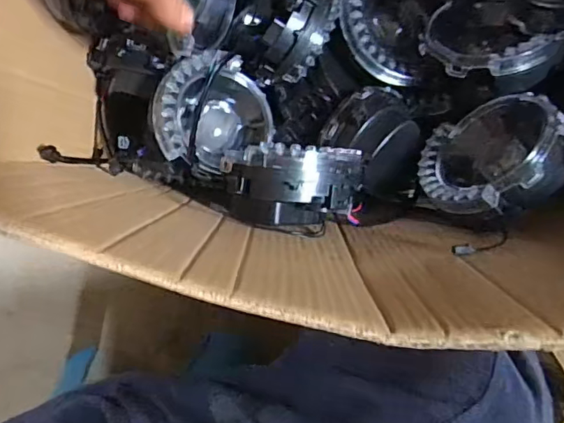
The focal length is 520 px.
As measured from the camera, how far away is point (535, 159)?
400 mm

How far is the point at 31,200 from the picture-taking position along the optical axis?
0.34m

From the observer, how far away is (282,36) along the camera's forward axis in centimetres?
46.9

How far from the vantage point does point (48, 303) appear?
2.622ft

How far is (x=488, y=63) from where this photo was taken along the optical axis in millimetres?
439

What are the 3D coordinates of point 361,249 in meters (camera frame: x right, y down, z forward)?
(0.059, 0.029, 0.396)

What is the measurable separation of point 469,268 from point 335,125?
0.19 meters

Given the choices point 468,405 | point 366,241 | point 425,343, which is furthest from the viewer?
point 366,241

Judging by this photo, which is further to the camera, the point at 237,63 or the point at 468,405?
the point at 237,63

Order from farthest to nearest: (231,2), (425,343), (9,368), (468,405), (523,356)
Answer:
(9,368) > (231,2) > (523,356) > (468,405) > (425,343)

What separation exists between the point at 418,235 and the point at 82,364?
1.774 feet

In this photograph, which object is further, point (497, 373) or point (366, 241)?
point (366, 241)

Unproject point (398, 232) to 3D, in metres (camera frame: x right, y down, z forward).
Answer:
(0.100, 0.018, 0.454)

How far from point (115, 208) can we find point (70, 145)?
114mm

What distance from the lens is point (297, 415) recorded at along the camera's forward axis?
1.044 feet

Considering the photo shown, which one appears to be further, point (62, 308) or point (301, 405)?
point (62, 308)

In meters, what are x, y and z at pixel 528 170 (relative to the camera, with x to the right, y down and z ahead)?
(0.185, -0.030, 0.401)

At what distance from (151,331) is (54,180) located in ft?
1.39

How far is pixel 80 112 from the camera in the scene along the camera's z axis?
495 mm

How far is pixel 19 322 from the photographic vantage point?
0.79 meters

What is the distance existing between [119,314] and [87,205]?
42.3 centimetres

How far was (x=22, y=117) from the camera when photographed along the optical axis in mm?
385

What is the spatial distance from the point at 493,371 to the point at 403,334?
0.370 feet
